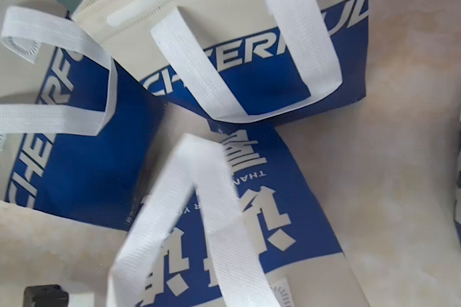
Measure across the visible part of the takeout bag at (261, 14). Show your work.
Actual size ≈ 21.7 cm
Edges: (73, 14), (368, 14)
Apparent size = 368 − 73 = 295 px
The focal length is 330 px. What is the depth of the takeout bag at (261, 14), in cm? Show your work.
Distance from the camera = focal length × actual size ÷ apparent size = 330 × 21.7 ÷ 295 = 24.3 cm
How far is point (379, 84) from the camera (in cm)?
39.0
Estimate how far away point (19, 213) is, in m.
0.579
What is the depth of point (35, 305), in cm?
22.4
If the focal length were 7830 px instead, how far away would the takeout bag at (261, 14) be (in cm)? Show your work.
Distance from the camera = focal length × actual size ÷ apparent size = 7830 × 21.7 ÷ 295 = 576.0 cm
